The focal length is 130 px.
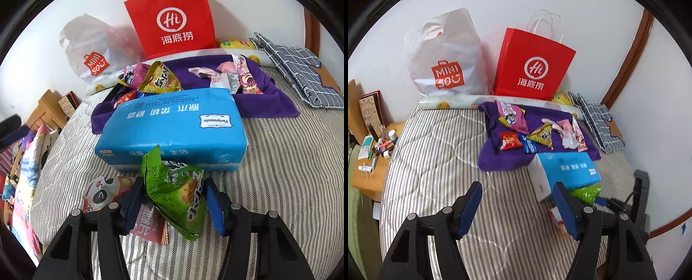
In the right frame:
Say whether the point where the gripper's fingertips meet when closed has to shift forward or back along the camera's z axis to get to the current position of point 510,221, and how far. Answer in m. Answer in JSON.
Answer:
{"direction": "forward", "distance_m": 0.083}

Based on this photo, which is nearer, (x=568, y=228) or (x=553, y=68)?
(x=568, y=228)

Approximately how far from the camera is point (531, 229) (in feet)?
0.70

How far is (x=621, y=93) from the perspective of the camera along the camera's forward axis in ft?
1.88

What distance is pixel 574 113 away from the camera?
50.9 cm

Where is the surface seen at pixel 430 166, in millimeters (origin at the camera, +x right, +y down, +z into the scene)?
(-184, 35, 236)

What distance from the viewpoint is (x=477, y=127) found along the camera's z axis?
1.133ft

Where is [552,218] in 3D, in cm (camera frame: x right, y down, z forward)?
(7.0, 13.7, 23.4)

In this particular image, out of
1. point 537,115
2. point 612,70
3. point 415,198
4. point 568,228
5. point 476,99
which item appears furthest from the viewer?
point 612,70

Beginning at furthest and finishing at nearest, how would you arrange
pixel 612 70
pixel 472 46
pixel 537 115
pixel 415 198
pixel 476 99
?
pixel 612 70 > pixel 537 115 > pixel 476 99 > pixel 472 46 > pixel 415 198

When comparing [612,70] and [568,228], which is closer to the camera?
[568,228]

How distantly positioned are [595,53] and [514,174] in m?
0.67

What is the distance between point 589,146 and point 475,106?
384 mm

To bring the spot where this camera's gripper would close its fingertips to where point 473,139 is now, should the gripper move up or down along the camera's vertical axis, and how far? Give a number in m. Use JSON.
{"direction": "up", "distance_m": 0.061}

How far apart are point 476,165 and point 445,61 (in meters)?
0.29

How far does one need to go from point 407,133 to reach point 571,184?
0.42m

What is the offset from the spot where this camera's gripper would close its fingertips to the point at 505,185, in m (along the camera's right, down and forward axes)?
(-0.024, 0.038, 0.131)

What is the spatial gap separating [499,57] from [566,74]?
327 millimetres

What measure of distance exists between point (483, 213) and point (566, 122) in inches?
14.82

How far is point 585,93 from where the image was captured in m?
0.64

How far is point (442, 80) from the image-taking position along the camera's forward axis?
0.30 m

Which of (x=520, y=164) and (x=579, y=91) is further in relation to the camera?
(x=579, y=91)

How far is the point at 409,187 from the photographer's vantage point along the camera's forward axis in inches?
7.50

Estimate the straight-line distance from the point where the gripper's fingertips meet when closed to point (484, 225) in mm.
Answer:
130

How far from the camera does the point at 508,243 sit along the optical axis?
186 mm

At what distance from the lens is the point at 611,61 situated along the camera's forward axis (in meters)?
0.46

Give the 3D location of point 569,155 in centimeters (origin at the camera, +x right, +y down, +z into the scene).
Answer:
(11.5, 1.4, 28.1)
